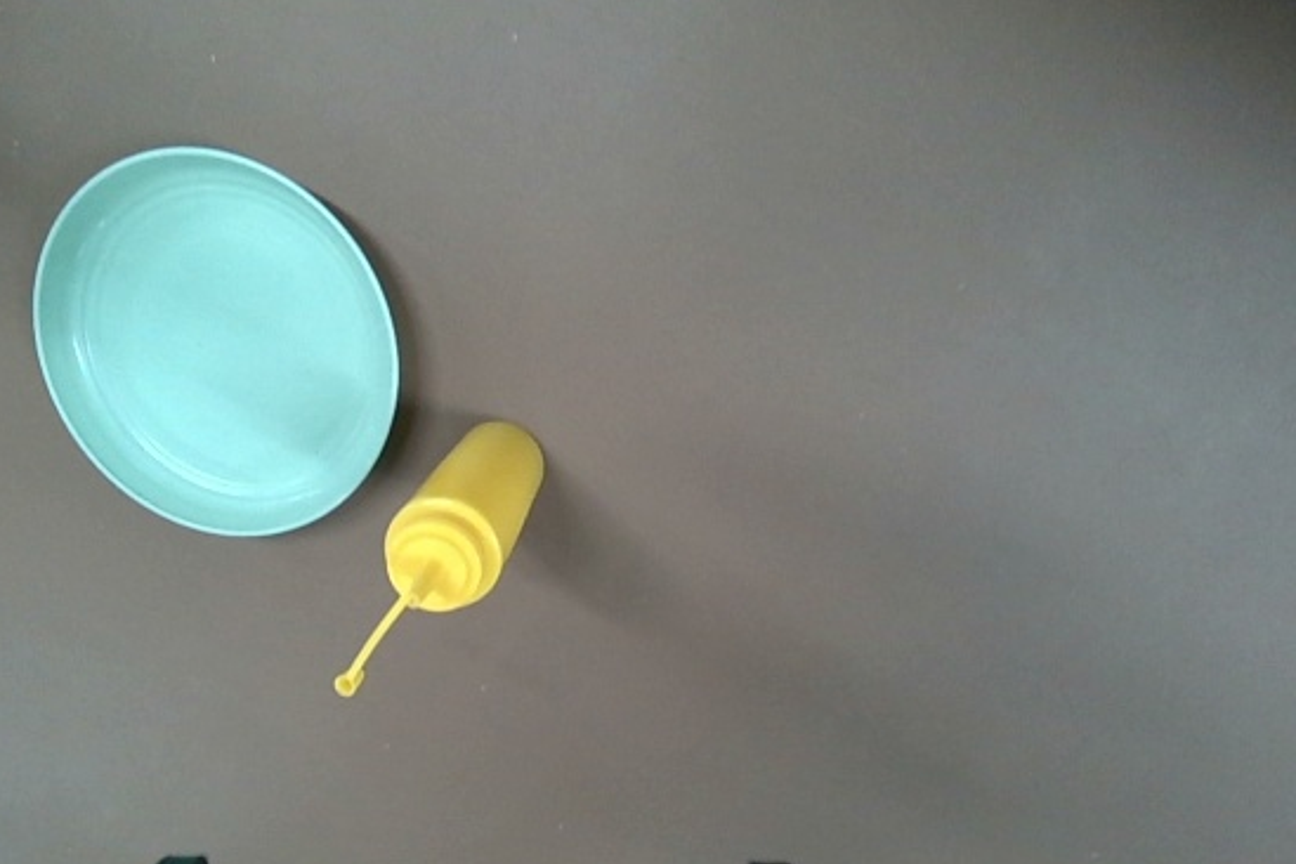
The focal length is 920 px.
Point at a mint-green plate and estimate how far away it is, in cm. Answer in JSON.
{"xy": [218, 350], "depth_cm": 49.0}
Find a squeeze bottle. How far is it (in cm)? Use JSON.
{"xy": [449, 544], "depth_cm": 35.6}
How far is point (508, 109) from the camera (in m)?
0.428
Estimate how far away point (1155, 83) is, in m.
0.385
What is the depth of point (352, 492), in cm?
48.6
